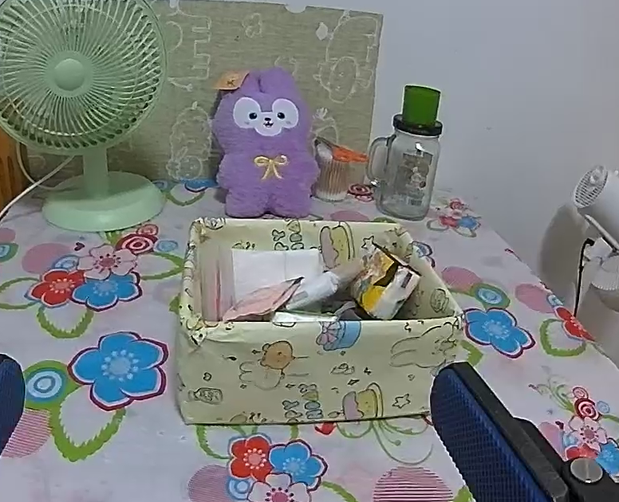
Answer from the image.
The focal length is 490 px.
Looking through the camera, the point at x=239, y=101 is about 663 mm away.
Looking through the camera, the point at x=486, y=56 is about 771 mm away.
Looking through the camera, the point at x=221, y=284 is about 421 mm away.
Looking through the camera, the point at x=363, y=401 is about 353 mm away.
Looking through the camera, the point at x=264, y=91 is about 681 mm away.
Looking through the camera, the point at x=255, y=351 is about 307 mm away.
